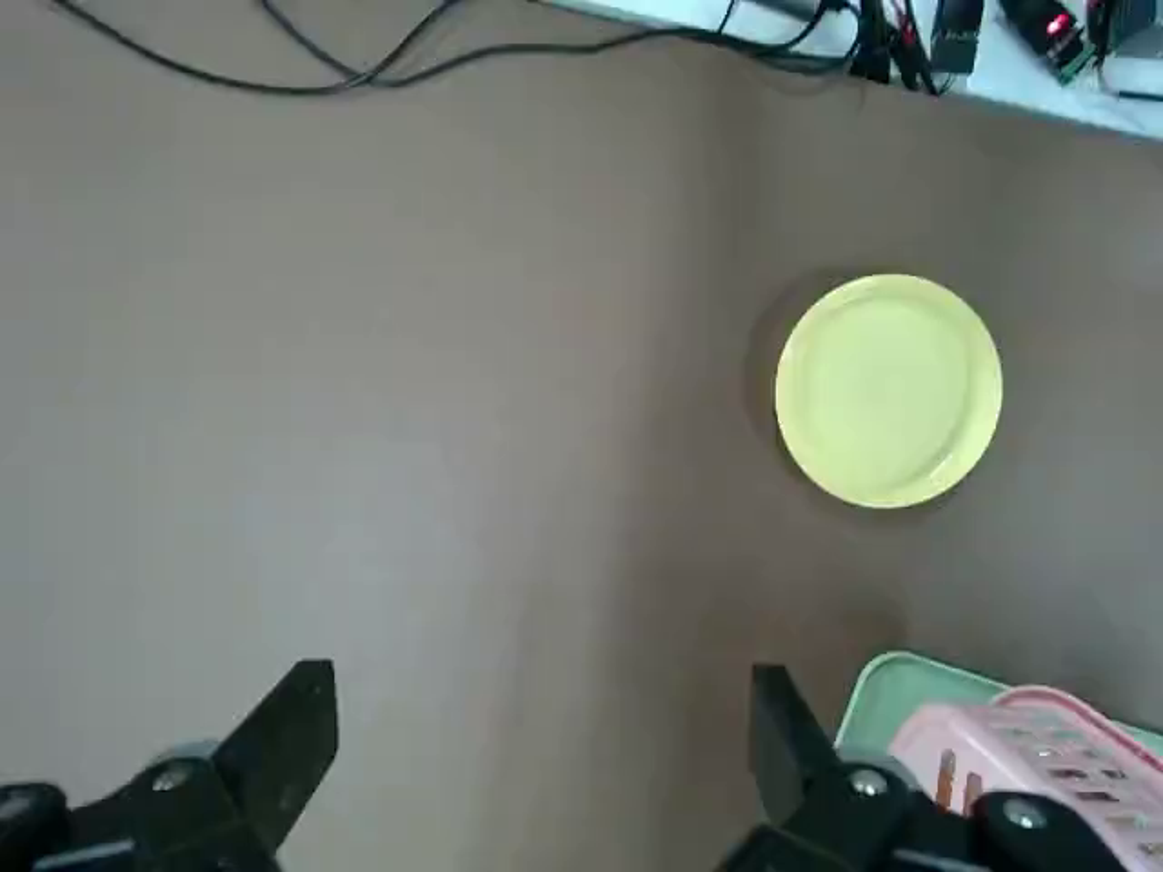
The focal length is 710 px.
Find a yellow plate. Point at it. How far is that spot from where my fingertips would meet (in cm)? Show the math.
Where the fingertips would meet: pixel (547, 674), depth ≈ 15.6 cm
Yellow plate: pixel (885, 391), depth ≈ 57.5 cm
Ahead = object depth − fingertip depth = 57.5 − 15.6 = 41.9 cm
Right of the fingertips ≈ 25.4 cm
Down from the fingertips ≈ -9.5 cm
Total distance = √(ahead² + right² + down²) = √(41.9² + 25.4² + (-9.5)²) = 49.9 cm
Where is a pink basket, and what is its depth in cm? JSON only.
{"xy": [1103, 771], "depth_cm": 33.2}
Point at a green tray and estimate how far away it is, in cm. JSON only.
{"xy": [898, 680], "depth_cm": 59.0}
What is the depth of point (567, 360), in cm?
56.7
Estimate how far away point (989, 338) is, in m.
0.561
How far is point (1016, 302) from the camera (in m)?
0.580
